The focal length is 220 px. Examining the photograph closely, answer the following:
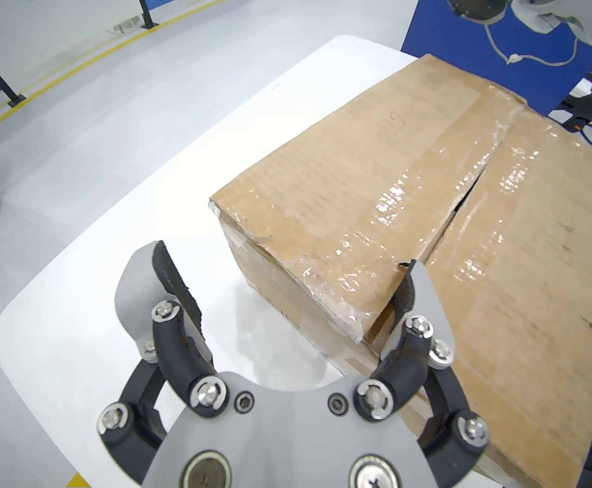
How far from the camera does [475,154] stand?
16.5 centimetres

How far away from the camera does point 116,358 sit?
23.8 centimetres

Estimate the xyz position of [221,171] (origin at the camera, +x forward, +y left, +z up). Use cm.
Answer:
(35.9, 10.8, 12.7)

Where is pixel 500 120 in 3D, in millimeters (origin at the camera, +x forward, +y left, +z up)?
(189, -199, 120)

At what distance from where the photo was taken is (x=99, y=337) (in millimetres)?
246

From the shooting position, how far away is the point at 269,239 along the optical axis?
0.432 feet

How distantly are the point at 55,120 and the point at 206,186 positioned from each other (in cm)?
201.4

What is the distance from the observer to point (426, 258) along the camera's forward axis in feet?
0.415

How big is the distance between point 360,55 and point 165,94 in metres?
1.598

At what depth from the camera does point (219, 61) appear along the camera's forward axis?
1.753m

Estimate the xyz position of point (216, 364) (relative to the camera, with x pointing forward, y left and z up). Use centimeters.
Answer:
(23.9, 7.8, -12.7)

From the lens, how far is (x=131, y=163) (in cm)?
124.7

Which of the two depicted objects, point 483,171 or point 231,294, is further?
point 231,294

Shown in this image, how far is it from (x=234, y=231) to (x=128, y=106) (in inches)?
77.97

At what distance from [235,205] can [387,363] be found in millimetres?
116

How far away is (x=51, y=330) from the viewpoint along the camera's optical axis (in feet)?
0.808

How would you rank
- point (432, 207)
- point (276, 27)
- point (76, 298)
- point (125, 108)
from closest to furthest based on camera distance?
point (432, 207)
point (76, 298)
point (125, 108)
point (276, 27)

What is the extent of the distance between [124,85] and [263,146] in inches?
79.92

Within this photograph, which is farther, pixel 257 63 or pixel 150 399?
pixel 257 63

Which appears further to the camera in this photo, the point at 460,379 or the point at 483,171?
the point at 483,171

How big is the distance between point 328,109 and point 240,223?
41.6 centimetres

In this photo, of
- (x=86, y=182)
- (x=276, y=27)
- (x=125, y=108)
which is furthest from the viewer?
(x=276, y=27)

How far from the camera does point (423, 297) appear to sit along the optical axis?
97mm
